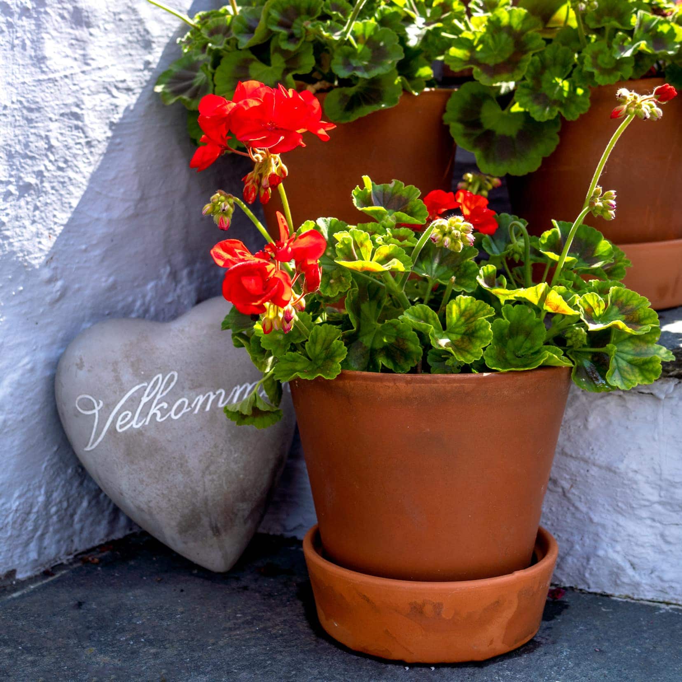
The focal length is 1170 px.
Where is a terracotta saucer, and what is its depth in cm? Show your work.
Pixel: (430, 609)
Endpoints: (317, 607), (542, 609)
Size in the image = √((542 - 317)² + (609 - 607)²) = 225 px
Physical size ≈ 15.3 cm
Depth = focal length · physical size / size in the image = 1170 · 15.3 / 225 = 79.6 cm
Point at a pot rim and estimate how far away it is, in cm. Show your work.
Pixel: (445, 377)
Endpoints: (294, 379), (568, 373)
Size in the image = √((568 - 294)² + (379 - 373)²) = 274 px
Physical size ≈ 17.9 cm
Depth = focal length · physical size / size in the image = 1170 · 17.9 / 274 = 76.4 cm
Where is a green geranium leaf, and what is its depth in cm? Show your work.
Pixel: (498, 131)
Endpoints: (447, 104), (544, 156)
Size in the image = √((544 - 447)² + (156 - 104)²) = 110 px
Physical size ≈ 8.9 cm
Depth = focal length · physical size / size in the image = 1170 · 8.9 / 110 = 94.7 cm
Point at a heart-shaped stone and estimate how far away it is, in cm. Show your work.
Pixel: (172, 429)
Endpoints: (106, 323), (244, 547)
Size in the image = √((244 - 106)² + (547 - 323)²) = 263 px
Physical size ≈ 20.8 cm
Depth = focal length · physical size / size in the image = 1170 · 20.8 / 263 = 92.5 cm
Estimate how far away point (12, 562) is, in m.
0.92
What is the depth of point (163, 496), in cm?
91.8
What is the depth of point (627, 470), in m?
0.90
